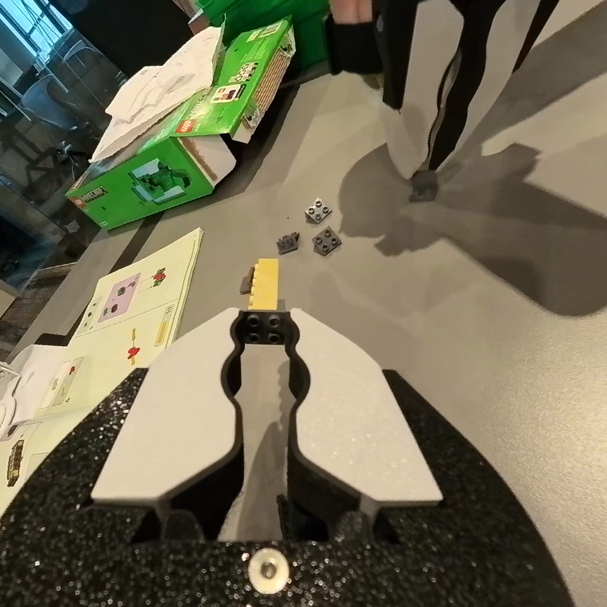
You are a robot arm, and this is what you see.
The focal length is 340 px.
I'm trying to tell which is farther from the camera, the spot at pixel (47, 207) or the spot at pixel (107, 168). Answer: the spot at pixel (47, 207)
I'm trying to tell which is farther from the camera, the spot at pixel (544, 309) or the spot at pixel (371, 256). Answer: the spot at pixel (371, 256)
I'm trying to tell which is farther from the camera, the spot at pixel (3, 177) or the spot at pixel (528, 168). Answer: the spot at pixel (3, 177)
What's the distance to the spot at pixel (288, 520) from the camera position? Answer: around 15.4cm
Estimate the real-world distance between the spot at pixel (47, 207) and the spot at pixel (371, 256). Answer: around 357.8cm
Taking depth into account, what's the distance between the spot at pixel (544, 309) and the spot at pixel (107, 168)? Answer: around 48.7cm
